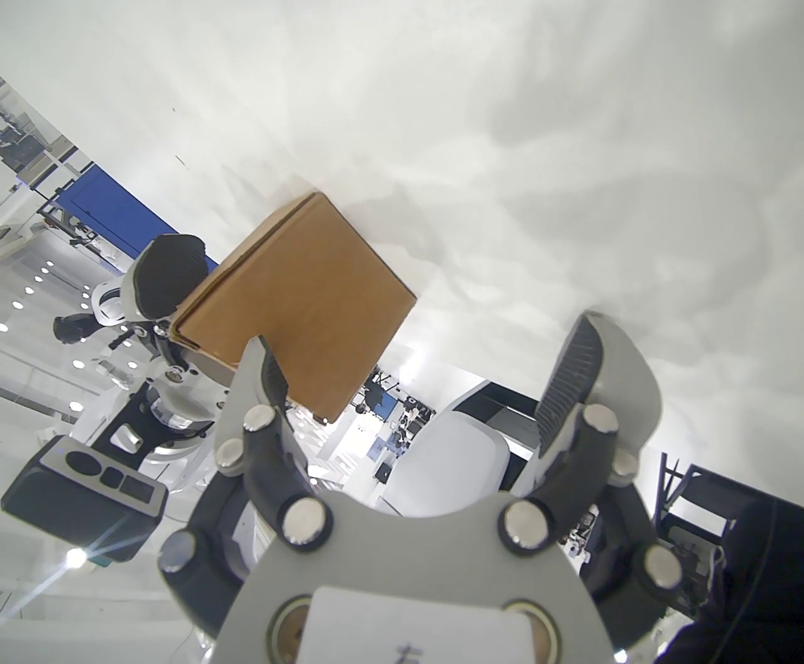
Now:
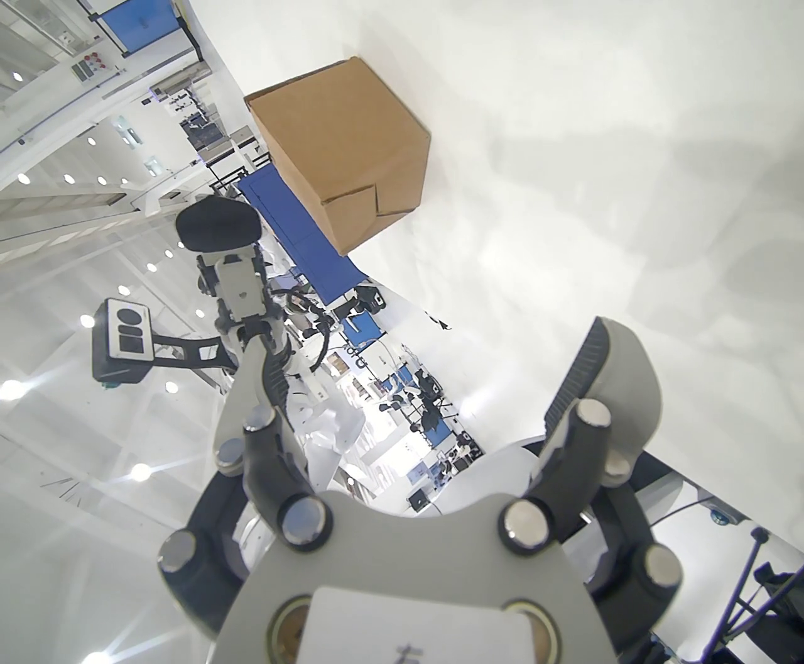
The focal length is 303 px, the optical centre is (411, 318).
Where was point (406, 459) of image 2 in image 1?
[362, 440]
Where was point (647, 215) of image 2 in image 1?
[482, 134]
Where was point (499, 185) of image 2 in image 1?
[290, 134]
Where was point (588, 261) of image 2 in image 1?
[432, 223]
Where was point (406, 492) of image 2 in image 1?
[370, 470]
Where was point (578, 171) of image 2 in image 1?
[366, 79]
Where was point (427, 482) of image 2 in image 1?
[388, 454]
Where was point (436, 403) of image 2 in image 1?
[375, 380]
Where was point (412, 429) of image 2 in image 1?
[358, 411]
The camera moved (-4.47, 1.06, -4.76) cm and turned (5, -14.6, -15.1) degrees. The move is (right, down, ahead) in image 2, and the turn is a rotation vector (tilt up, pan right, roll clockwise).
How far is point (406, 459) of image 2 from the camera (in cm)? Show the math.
Same point in image 1: (362, 440)
Lens distortion: small
Without the rotation = (362, 440) rotated by (-5, 14.6, 15.1) degrees = (404, 461)
Disparity in x = 404 - 406 = -2 px, too small to triangulate
Depth by eye ~ 544.9 cm
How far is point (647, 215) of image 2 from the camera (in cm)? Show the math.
Same point in image 1: (482, 134)
Lens distortion: small
Without the rotation = (482, 134) rotated by (-5, 14.6, 15.1) degrees = (612, 186)
Disparity in x = 612 - 647 = -35 px
Pixels from centre = 612 - 411 = 201 px
Depth = (focal length * move right - pixels from centre * move ahead) / disparity = (303 * (-4.47) - 201 * (-4.76)) / (-35) = (-1354.41 - (-956.76)) / (-35) = -397.65 / (-35) = 11.4 cm
